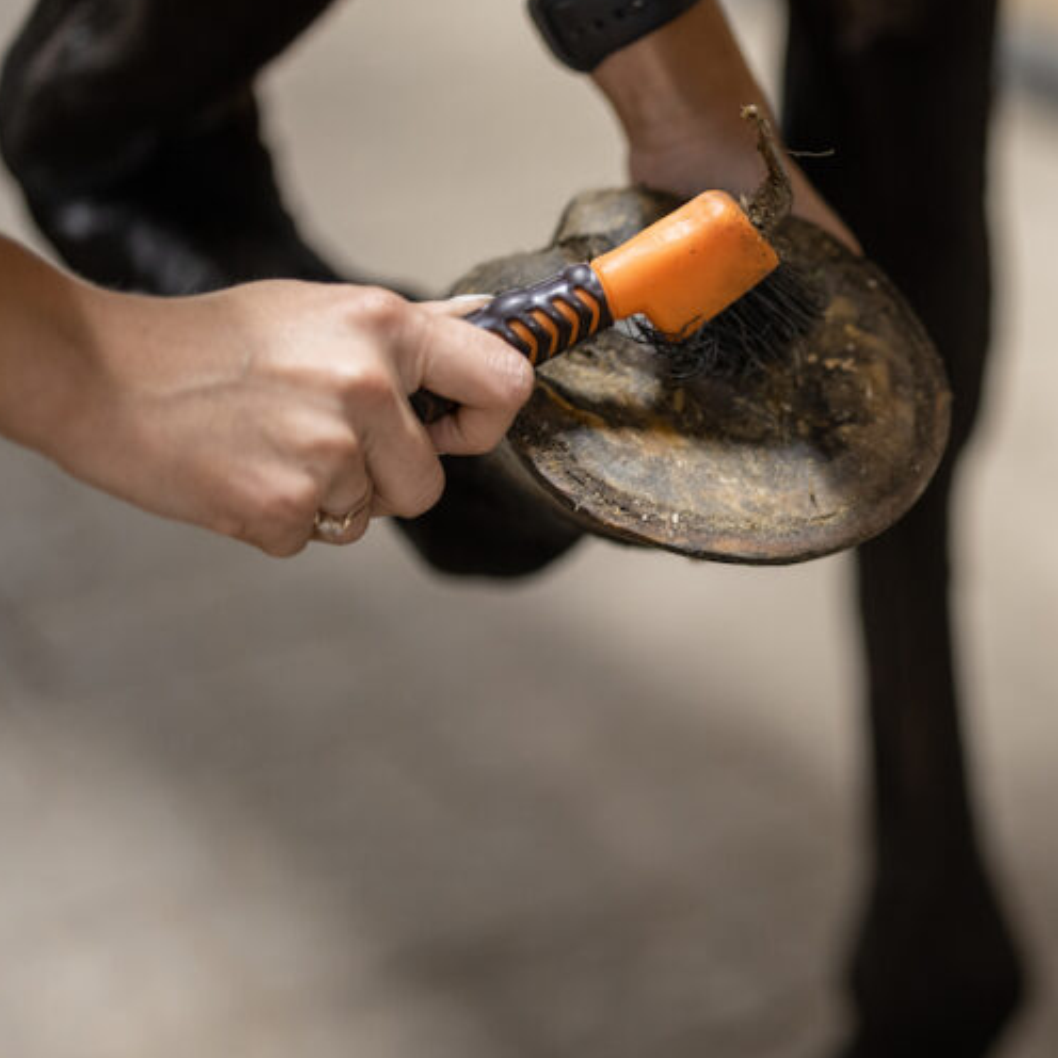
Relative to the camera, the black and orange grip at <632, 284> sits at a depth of 1.017 metres.
